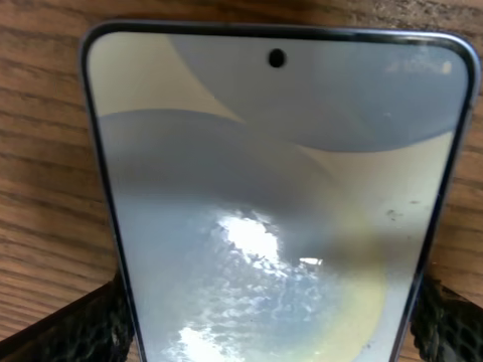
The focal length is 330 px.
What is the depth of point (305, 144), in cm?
6.4
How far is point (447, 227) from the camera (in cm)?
8.5
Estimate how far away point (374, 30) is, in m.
0.07
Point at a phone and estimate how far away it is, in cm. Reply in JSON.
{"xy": [277, 130], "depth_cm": 6.3}
